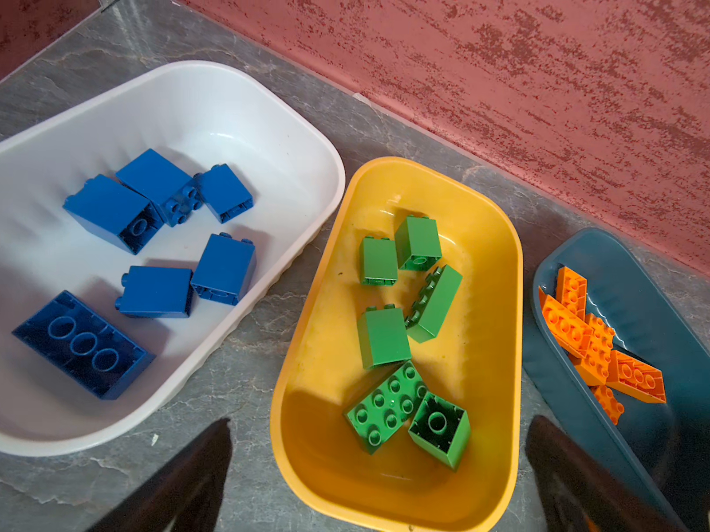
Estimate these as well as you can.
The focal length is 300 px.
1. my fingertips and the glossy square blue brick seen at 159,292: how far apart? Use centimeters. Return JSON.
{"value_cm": 19.7}
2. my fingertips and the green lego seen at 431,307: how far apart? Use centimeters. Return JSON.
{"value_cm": 16.8}
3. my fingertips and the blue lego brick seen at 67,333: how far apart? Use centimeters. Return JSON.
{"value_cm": 22.0}
